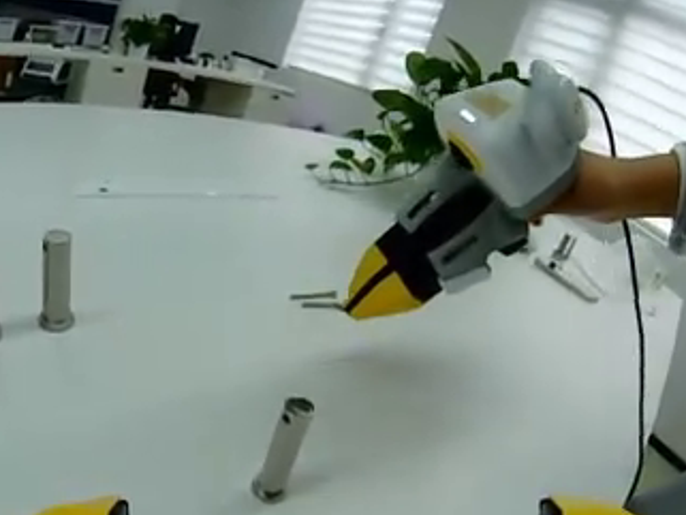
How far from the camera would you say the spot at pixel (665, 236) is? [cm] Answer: 189.2 cm or so.
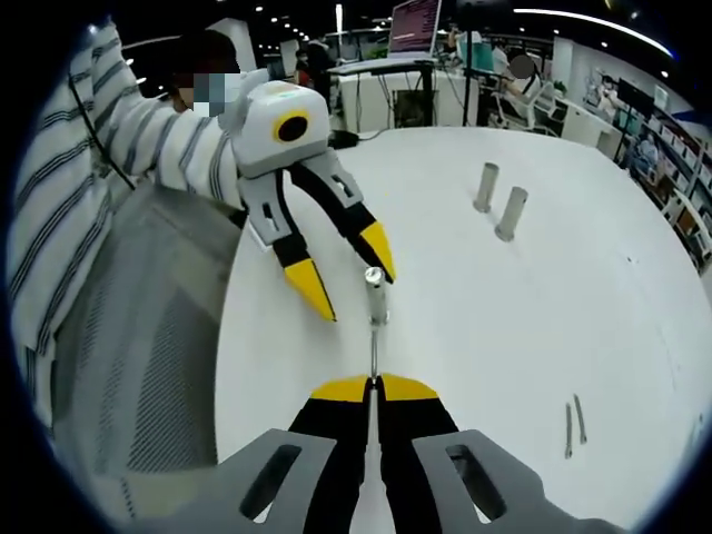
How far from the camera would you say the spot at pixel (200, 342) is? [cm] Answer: 20.5 cm or so.
